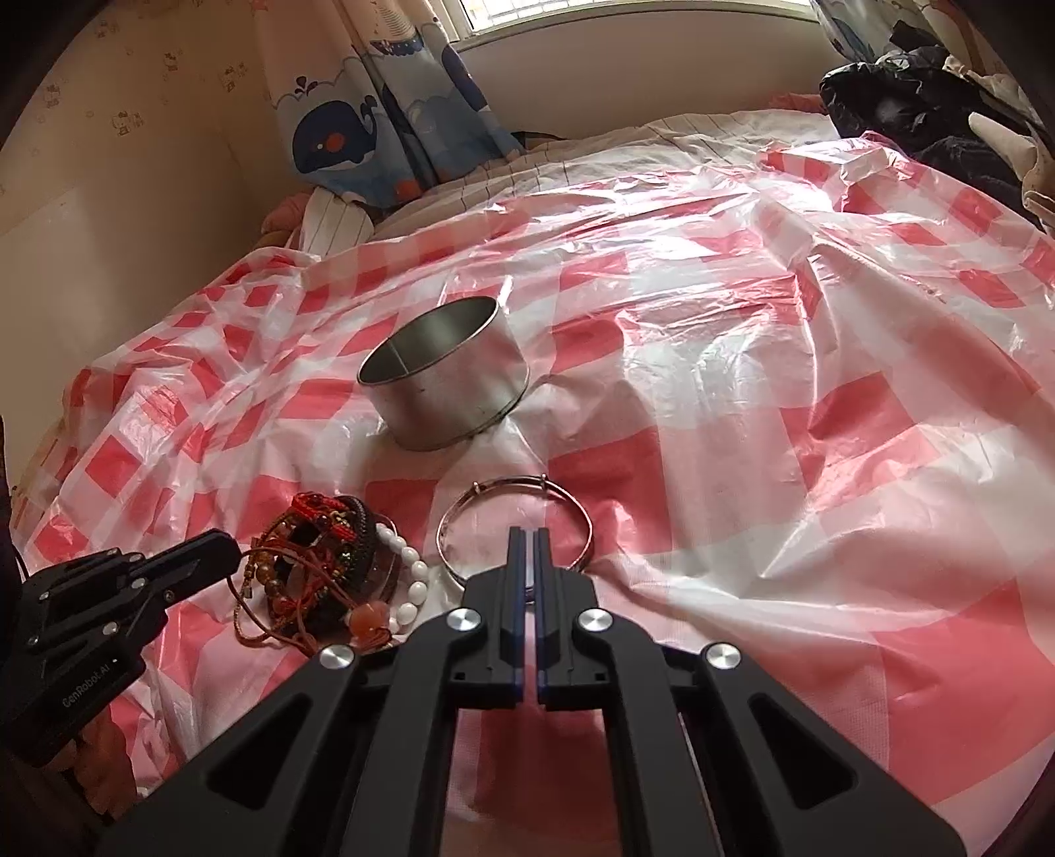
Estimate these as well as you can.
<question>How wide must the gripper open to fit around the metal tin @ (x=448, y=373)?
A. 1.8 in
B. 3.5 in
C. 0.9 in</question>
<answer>B</answer>
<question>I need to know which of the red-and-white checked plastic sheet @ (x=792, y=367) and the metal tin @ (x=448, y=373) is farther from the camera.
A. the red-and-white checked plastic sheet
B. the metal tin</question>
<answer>B</answer>
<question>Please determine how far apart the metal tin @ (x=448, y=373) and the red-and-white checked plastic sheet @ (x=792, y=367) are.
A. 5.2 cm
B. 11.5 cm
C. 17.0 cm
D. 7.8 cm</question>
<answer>C</answer>
